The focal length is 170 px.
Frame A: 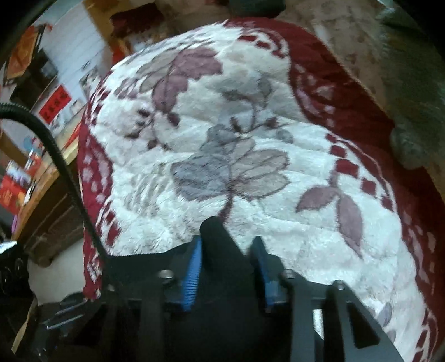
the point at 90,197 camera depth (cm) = 21.7
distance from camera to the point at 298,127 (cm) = 20.7
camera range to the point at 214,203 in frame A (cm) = 14.8
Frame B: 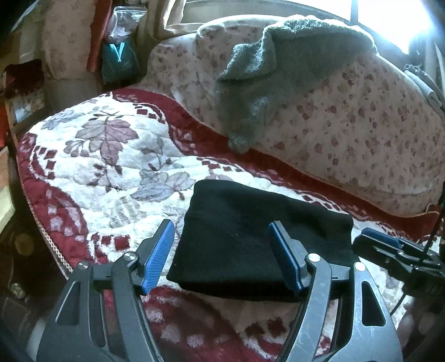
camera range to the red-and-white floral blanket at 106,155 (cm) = 28.9
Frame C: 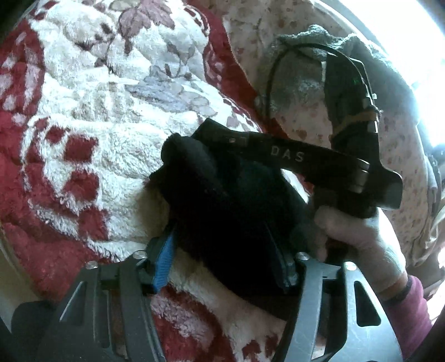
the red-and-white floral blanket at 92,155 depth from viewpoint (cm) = 9.7
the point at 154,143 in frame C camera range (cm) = 13.6
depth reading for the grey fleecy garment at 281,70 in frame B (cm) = 40.8
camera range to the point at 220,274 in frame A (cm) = 9.1
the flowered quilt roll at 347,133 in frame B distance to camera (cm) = 40.4
